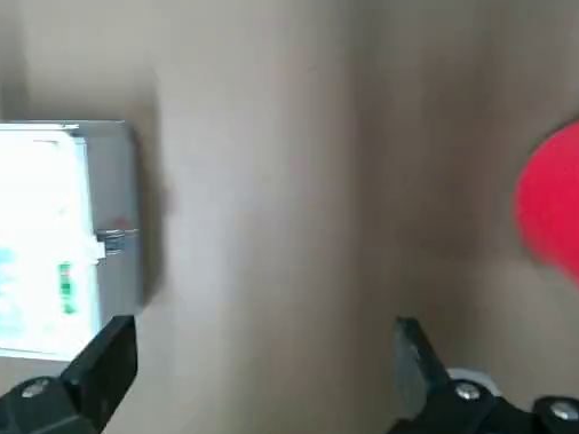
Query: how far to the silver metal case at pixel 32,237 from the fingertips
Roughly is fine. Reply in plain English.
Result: The gap from the gripper tips to the silver metal case at pixel 32,237 is around 17in.
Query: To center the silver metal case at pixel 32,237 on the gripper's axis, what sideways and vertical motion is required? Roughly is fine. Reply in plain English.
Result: To center the silver metal case at pixel 32,237 on the tool axis, the gripper moves 11in to the left and 2in down.
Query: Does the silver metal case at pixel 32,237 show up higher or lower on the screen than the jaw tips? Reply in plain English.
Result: In the camera image, the silver metal case at pixel 32,237 appears higher than the jaw tips.
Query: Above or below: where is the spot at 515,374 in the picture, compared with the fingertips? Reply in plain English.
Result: In the picture, the spot at 515,374 is below the fingertips.
